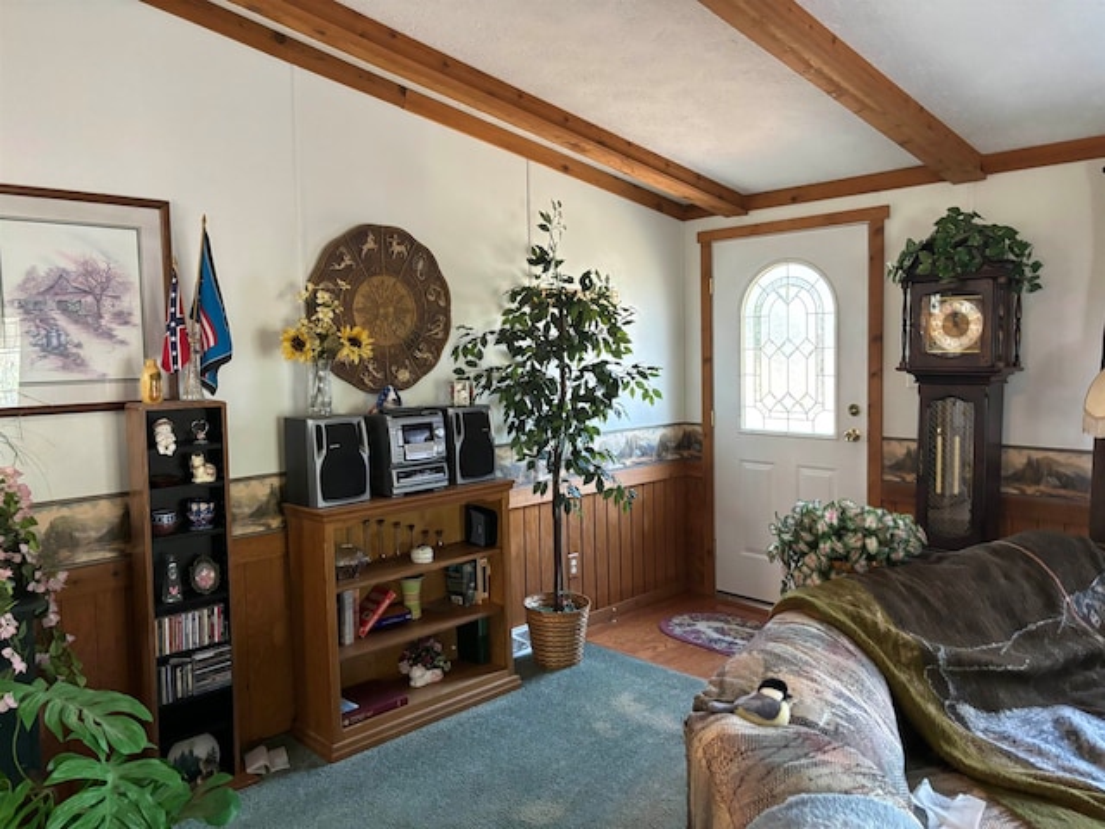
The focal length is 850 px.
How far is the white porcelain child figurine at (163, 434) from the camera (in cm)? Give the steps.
Edge pixels: (161, 417), (168, 456)
Physical span ≈ 12.8 cm
Span in the image = √((168 - 161)² + (456 - 417)²) = 40 px
Depth = focal length · physical span / span in the image = 850 · 12.8 / 40 = 272.0 cm
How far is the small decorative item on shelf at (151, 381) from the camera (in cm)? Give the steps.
Edge pixels: (151, 358), (151, 403)
Physical span ≈ 14.8 cm
Span in the image = 403 - 358 = 45 px
Depth = focal length · physical span / span in the image = 850 · 14.8 / 45 = 279.6 cm
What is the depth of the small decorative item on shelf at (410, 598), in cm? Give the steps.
Edge pixels: (414, 576), (413, 619)
Physical span ≈ 18.1 cm
Span in the image = √((414 - 413)² + (619 - 576)²) = 43 px
Depth = focal length · physical span / span in the image = 850 · 18.1 / 43 = 357.8 cm
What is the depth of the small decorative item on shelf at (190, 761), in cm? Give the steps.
Edge pixels: (170, 764), (217, 741)
Physical span ≈ 17.7 cm
Span in the image = √((217 - 170)² + (764 - 741)²) = 52 px
Depth = focal length · physical span / span in the image = 850 · 17.7 / 52 = 289.3 cm
